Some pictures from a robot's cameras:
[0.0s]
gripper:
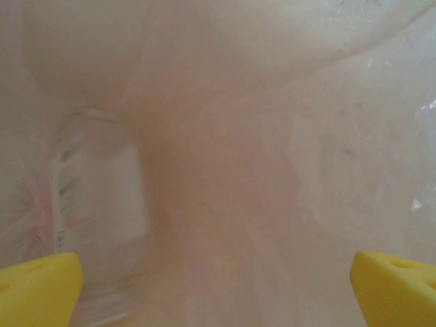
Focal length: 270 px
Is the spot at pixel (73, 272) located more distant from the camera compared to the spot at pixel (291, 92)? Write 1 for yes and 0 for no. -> 0
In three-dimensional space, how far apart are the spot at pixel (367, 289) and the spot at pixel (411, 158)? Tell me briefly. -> Roughly 32.1 cm.
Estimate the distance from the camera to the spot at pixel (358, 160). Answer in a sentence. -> It's 32.9 cm away.
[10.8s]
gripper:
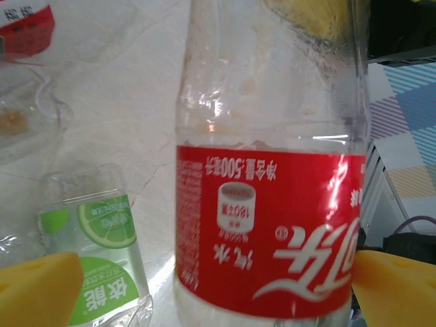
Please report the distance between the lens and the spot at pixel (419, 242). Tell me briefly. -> Looks like 34.0 cm.
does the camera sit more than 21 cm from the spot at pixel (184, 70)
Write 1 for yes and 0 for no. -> 1
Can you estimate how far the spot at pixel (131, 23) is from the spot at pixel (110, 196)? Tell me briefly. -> Estimated: 19.6 cm.
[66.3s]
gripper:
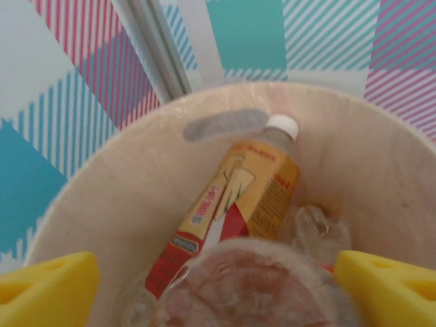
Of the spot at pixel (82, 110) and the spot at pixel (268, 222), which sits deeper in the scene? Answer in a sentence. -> That would be the spot at pixel (82, 110).
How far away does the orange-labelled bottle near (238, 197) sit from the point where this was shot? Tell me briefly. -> 19.3 cm.
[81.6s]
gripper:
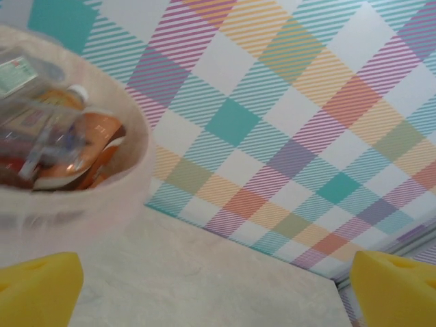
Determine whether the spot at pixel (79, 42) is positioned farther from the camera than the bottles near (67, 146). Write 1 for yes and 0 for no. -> 1
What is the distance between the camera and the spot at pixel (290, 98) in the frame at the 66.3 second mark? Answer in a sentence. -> I'd say 23.2 cm.
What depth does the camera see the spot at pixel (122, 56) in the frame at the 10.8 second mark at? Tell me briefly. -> Somewhere near 26.5 cm.
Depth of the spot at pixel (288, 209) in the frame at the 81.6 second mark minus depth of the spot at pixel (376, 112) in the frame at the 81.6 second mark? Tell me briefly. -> Estimated 16.6 cm.
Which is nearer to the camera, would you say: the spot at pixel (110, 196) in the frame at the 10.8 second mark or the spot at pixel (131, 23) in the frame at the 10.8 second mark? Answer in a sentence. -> That's the spot at pixel (110, 196) in the frame at the 10.8 second mark.
